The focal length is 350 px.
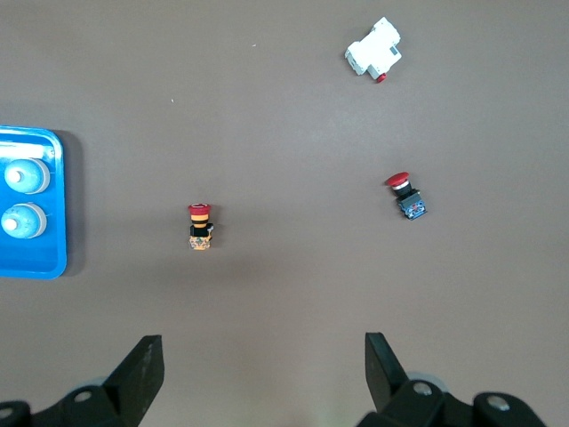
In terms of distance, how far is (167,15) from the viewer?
56.8 centimetres

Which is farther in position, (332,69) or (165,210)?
(165,210)

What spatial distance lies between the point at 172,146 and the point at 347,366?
20.59 inches

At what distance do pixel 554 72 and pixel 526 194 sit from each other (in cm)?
20.6

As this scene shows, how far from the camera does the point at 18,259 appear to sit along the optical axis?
62.9cm

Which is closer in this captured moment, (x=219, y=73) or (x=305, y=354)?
(x=219, y=73)

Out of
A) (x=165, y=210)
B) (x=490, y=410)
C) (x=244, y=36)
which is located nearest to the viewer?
(x=490, y=410)

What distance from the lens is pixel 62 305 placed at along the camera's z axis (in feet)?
2.132

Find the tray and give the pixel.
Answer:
[53, 258]

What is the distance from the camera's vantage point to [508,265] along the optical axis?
625mm

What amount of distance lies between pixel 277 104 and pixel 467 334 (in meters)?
0.552

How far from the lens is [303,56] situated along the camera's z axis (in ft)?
1.887

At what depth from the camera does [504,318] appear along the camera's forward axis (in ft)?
2.100

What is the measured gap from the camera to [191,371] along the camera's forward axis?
0.667 meters

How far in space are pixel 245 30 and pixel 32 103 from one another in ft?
1.288

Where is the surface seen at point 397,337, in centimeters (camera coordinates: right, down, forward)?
(21.1, 23.3, 65.0)

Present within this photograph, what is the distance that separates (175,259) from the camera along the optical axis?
63.3cm

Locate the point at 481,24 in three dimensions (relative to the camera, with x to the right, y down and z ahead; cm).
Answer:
(32.2, -31.5, 56.3)

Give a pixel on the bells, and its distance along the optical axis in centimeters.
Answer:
(26, 174), 57.0 centimeters
